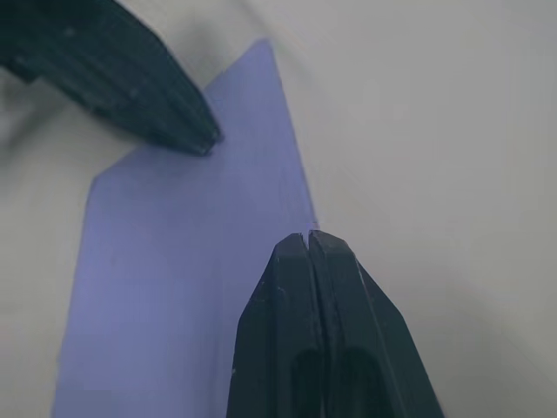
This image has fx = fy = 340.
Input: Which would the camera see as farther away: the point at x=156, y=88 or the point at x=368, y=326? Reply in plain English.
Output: The point at x=156, y=88.
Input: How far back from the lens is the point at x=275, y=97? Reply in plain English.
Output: 138 millimeters from the camera.
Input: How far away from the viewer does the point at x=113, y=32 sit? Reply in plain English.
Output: It's 114 millimeters away.
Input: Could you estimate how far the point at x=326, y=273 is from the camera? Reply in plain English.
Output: 70 millimeters, roughly.
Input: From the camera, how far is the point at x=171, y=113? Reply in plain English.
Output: About 122 millimeters from the camera.
